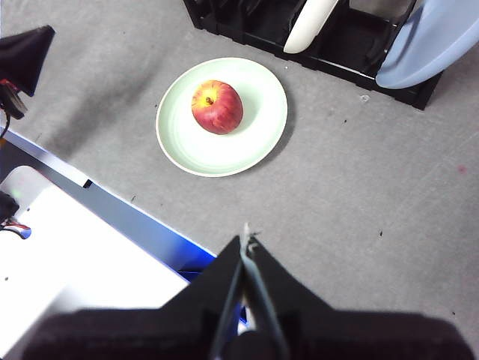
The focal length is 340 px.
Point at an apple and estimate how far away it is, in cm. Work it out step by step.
Pixel: (217, 106)
Edge pixels: (193, 97), (242, 117)
Size in the image = sqrt((242 - 193)^2 + (117 - 97)^2) = 53 px
Real size ≈ 7.2 cm
Distance = focal length * real size / size in the image = 340 * 7.2 / 53 = 46.2 cm
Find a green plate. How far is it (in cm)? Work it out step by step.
Pixel: (202, 153)
Edge pixels: (174, 164), (268, 70)
Size in the image = sqrt((268 - 174)^2 + (164 - 70)^2) = 133 px
Real size ≈ 19.9 cm
Distance = focal length * real size / size in the image = 340 * 19.9 / 133 = 50.9 cm
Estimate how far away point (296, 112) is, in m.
0.505
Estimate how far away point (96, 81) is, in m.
0.594
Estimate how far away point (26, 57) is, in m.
0.397
